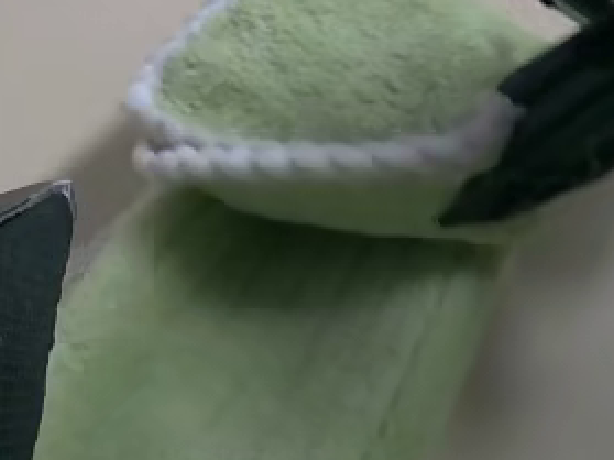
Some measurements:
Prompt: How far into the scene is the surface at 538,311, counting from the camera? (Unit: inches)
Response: 9 inches

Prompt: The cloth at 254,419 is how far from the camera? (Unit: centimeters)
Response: 20 centimeters

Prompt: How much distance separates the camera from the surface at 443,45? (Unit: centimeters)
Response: 25 centimeters

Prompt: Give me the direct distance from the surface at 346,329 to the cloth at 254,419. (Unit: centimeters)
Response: 4 centimeters

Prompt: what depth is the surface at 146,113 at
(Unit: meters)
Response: 0.23 meters

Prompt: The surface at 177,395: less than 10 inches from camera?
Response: yes

